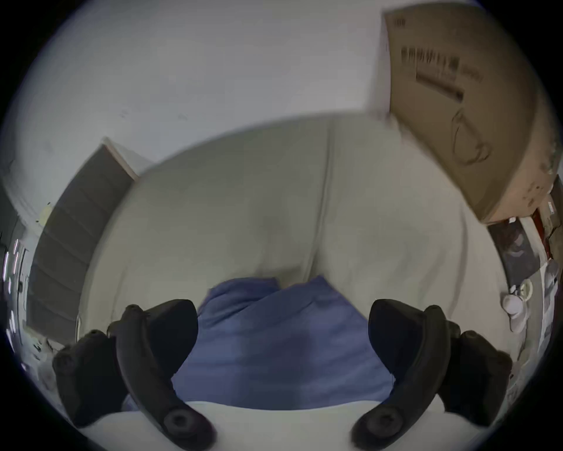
From this vantage point, how far off is the spot at pixel (276,200) in meters? Tell me briefly.
The depth of the spot at pixel (276,200) is 0.299 meters.

From this vantage point, how far off is the spot at pixel (246,346) in meters? Tell me briefly.
The depth of the spot at pixel (246,346) is 0.181 meters.

From this vantage point, how far off is the spot at pixel (196,240) in meters? Tell me briefly.
The depth of the spot at pixel (196,240) is 0.296 meters.

From this vantage point, how far off is the spot at pixel (349,315) in meters? Tell me briefly.
The depth of the spot at pixel (349,315) is 0.174 meters.

